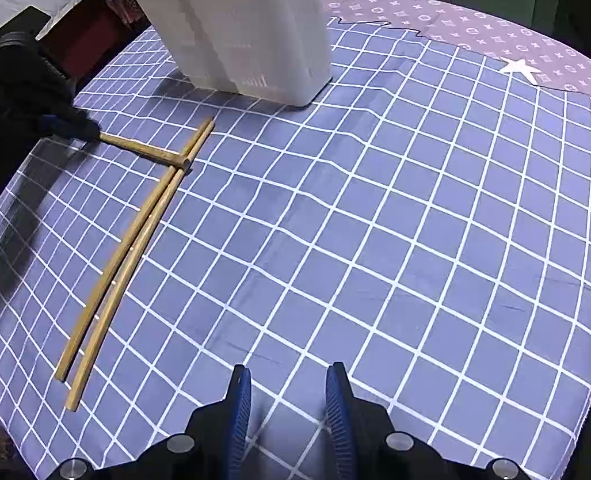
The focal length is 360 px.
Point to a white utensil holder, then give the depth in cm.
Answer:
(241,21), 19.8 cm

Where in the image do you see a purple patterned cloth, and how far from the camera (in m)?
[487,31], 0.275 m

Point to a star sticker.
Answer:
(520, 66)

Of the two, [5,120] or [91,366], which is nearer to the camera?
[91,366]

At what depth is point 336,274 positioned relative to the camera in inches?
7.54

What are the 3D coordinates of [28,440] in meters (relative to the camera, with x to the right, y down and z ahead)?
(-0.207, 0.145, 0.182)

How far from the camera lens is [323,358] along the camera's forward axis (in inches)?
6.78

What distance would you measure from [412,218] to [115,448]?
0.745 ft

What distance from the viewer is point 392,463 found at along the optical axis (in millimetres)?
68

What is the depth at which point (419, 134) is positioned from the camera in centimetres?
22.5

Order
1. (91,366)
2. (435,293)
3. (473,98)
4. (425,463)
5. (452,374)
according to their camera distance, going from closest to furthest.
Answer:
(425,463)
(452,374)
(435,293)
(91,366)
(473,98)

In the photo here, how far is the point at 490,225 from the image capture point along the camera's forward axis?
0.605ft

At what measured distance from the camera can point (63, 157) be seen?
32.4cm

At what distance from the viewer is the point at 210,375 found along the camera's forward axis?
0.18 meters

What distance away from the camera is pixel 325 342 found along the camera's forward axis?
0.576 ft

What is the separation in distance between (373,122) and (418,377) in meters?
0.17

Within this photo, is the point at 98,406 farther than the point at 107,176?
No

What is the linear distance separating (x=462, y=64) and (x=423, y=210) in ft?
0.54

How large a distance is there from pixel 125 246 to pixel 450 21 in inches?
14.48

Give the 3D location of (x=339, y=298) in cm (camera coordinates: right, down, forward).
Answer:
(2.3, 3.1, 18.5)
